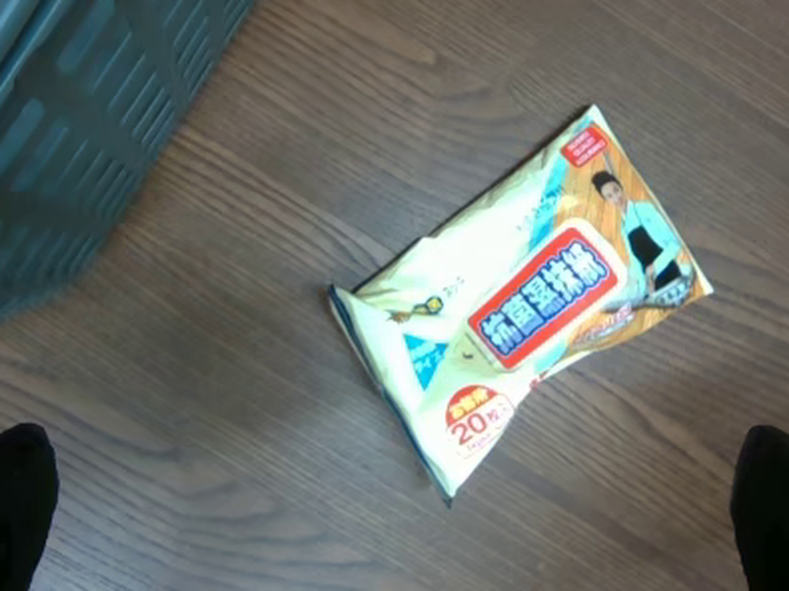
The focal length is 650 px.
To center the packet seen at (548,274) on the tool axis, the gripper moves 9.4cm right and 11.0cm down.
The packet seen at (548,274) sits 28.9cm from the gripper's fingertips.
